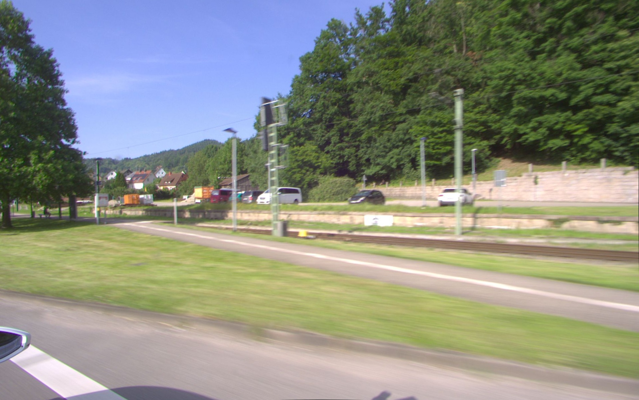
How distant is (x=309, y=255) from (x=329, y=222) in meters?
16.6

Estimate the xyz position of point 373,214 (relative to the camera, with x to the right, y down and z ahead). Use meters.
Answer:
(3.88, 0.56, 23.39)

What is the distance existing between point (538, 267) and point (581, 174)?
31.5m

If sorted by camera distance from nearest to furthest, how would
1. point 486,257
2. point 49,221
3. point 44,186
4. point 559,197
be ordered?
1. point 486,257
2. point 44,186
3. point 49,221
4. point 559,197

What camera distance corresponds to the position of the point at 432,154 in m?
43.7

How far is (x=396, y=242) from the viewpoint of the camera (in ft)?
49.0

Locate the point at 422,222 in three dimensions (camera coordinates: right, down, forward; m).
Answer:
(6.75, 1.00, 21.40)

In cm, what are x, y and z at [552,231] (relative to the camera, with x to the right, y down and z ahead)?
(1223, 127, 1721)

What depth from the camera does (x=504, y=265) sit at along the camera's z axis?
8079mm

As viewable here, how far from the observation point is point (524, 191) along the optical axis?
35561 millimetres

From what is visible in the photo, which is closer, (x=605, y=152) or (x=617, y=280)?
(x=617, y=280)

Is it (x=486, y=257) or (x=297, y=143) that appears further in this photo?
(x=297, y=143)

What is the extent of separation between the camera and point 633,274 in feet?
24.7

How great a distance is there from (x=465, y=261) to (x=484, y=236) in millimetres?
8617

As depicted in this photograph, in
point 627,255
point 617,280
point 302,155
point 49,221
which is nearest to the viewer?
point 617,280

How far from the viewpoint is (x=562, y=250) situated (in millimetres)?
12580

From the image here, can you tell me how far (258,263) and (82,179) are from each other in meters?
23.0

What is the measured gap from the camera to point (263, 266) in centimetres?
746

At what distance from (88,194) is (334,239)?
824 inches

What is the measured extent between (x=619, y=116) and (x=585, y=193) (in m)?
7.14

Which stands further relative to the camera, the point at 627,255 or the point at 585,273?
the point at 627,255

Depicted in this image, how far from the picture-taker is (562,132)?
34984 mm

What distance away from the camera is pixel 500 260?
9.55 m
